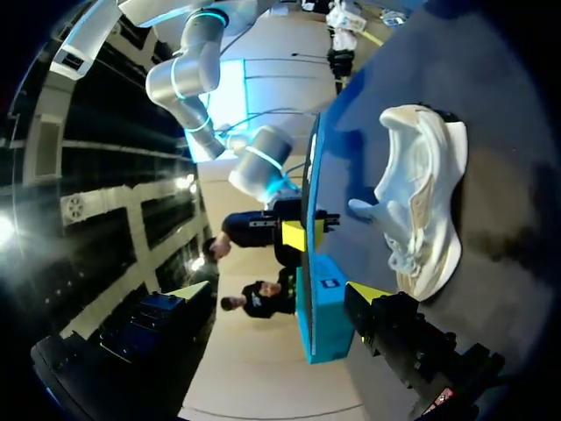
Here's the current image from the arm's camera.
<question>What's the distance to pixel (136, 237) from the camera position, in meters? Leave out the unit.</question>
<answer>3.38</answer>
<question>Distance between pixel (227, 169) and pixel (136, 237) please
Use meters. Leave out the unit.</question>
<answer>3.14</answer>
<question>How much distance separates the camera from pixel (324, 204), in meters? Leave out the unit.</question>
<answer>0.84</answer>
